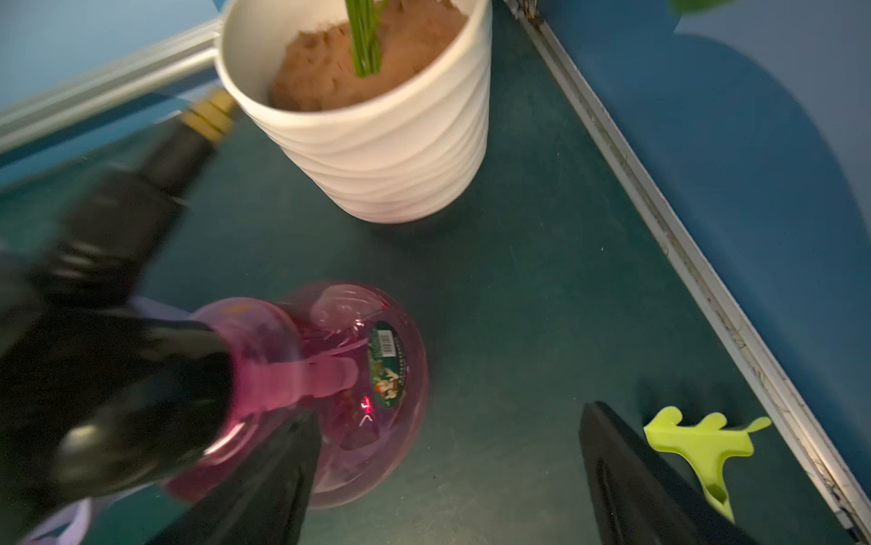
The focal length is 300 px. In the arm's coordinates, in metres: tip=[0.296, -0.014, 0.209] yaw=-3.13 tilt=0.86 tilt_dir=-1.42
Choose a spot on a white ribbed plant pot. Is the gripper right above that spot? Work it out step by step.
White ribbed plant pot: at (391, 154)
Where the gripper would land: (470, 403)
Gap right in the picture ≈ -0.044 m
Gap up in the picture ≈ 0.154 m
Picture right, in the arm's axes = (cos(yaw), sin(yaw)) = (cos(-3.13), sin(-3.13)) = (-1.000, -0.012)
Picture up, in the arm's axes = (-sin(yaw), cos(yaw)) = (0.012, -1.000)
Move = gap right × picture right + gap up × picture up = -0.044 × (-1.000, -0.012) + 0.154 × (0.012, -1.000) = (0.046, -0.153) m
Goal = tip + move = (0.296, -0.014) + (0.046, -0.153) = (0.342, -0.167) m
Length of the move = √(0.046² + (-0.153)²) = 0.160 m
Lined up (within 0.02 m)? 0.160 ≥ 0.02, so no
